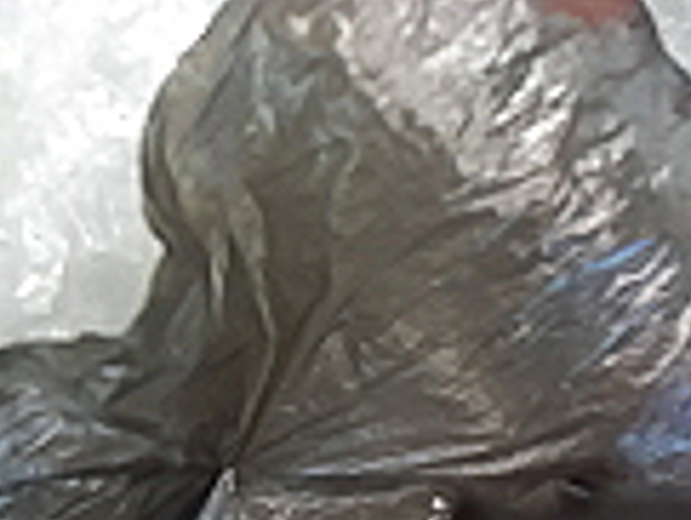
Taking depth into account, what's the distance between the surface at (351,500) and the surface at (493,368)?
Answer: Around 1.7 in.
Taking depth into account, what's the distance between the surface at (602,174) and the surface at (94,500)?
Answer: Around 5.2 in.
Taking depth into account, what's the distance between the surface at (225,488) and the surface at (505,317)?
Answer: Around 2.9 in.
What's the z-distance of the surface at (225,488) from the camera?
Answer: Around 4.4 in.
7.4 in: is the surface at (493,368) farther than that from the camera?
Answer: No.
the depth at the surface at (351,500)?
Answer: Around 4.6 in.
